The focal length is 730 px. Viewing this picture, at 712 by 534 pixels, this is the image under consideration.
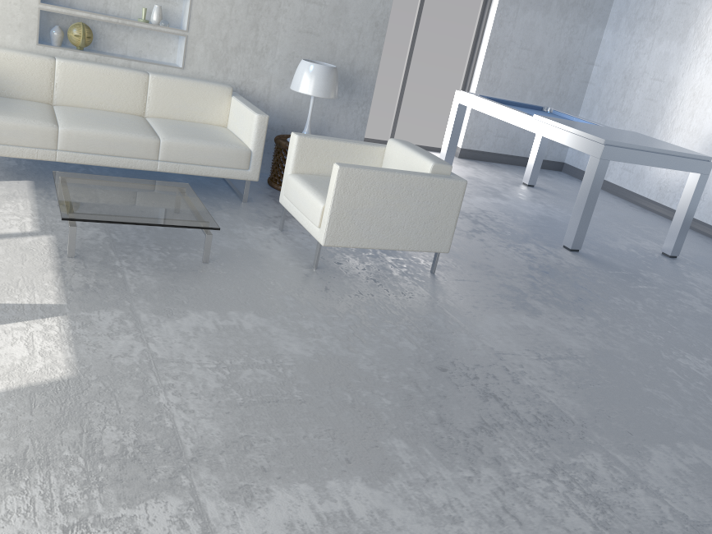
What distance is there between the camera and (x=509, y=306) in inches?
159

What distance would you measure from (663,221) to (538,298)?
3.75 meters

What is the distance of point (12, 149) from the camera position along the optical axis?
418cm

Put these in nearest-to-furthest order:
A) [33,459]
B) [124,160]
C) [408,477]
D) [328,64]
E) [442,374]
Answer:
[33,459] → [408,477] → [442,374] → [124,160] → [328,64]

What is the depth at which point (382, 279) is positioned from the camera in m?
4.02

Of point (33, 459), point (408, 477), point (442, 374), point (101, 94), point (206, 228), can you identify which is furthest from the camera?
point (101, 94)

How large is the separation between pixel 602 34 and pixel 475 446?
7191 millimetres

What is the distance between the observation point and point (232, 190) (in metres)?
5.07

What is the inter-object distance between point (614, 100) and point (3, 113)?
6.50 meters

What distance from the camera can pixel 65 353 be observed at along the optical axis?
8.62 ft

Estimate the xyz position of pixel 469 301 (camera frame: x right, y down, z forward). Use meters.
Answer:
(0.62, 0.19, 3.98)

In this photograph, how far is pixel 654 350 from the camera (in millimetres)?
3852

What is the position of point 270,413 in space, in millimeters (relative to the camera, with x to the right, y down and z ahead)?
(-295, 508, 2527)

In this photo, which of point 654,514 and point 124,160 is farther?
point 124,160

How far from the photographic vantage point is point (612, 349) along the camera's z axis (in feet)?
12.3

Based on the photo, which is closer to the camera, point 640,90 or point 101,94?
point 101,94

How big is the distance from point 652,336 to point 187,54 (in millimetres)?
3582

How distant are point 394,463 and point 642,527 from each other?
0.83 metres

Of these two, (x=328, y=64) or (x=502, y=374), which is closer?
(x=502, y=374)

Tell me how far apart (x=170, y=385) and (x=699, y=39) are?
6.82 meters

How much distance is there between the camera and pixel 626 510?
2.40m

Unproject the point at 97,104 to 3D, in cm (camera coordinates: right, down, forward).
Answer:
(-168, -106, 483)

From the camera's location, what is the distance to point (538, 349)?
354 centimetres
